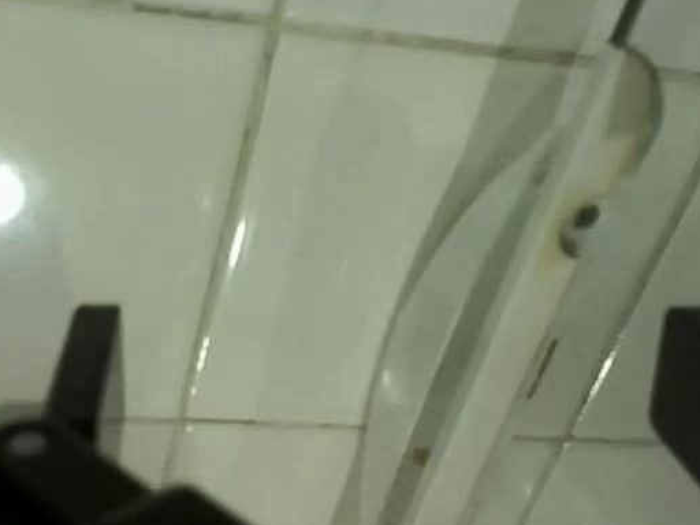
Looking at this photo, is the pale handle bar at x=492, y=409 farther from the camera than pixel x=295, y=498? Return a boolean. false
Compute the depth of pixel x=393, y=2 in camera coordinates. Looks like 21 centimetres.
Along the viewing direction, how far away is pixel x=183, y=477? It's 27 centimetres away.
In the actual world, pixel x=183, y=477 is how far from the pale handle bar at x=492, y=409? I get 9 centimetres.
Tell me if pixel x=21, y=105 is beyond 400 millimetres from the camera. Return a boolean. false
